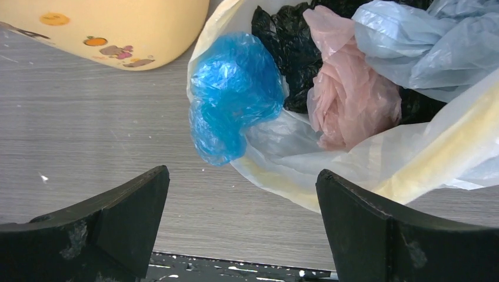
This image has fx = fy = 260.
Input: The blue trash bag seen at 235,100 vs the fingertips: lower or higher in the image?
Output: The blue trash bag seen at 235,100 is higher in the image.
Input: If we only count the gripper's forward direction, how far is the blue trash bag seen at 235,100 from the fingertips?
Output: The gripper's remaining advance to be level with the blue trash bag seen at 235,100 is 11.2 cm.
